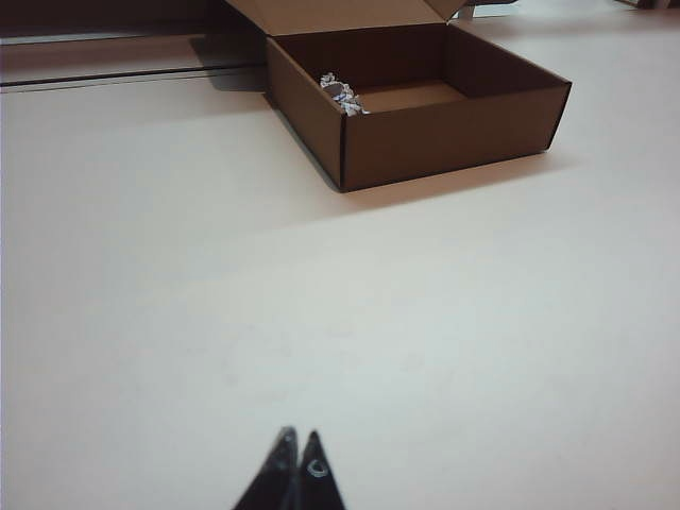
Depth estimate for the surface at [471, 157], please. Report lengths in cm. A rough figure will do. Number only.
40
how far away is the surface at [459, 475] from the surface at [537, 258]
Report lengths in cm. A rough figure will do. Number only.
16
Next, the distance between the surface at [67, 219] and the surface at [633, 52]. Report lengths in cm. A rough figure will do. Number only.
72
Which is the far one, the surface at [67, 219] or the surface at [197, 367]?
surface at [67, 219]
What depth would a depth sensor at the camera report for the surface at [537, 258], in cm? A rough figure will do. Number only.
32
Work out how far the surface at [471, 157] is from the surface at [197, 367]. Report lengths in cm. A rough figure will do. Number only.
28
